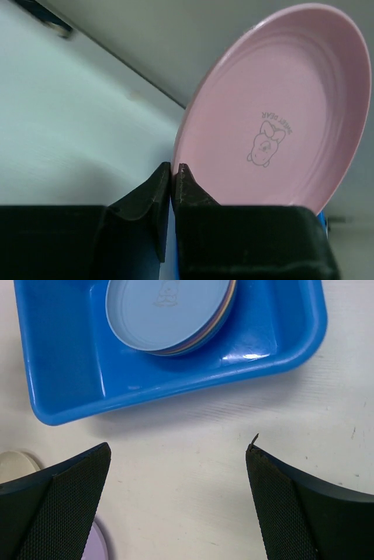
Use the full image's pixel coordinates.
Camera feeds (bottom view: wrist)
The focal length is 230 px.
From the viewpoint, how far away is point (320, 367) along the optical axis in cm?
30.7

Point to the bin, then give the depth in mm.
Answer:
(70, 355), 398 mm

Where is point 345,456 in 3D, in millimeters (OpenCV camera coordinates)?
(208, 44, 299)

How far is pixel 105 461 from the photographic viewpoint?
5.59 inches

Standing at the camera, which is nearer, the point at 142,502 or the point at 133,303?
the point at 133,303

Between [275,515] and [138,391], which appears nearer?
[275,515]

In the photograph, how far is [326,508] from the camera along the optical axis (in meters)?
0.064

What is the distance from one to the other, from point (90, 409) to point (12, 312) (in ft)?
1.511

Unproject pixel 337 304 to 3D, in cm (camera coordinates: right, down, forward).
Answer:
(19.9, -15.7, 29.8)

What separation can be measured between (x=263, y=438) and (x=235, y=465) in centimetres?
5.9

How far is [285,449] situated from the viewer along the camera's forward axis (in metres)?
0.326

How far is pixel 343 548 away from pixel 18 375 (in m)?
0.670

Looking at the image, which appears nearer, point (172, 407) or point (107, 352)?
point (172, 407)

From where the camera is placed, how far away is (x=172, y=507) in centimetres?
39.6

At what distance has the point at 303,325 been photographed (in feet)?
0.689

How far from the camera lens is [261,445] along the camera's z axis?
338 millimetres

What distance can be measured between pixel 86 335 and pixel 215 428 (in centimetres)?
30.5

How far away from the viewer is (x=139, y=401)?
272 mm
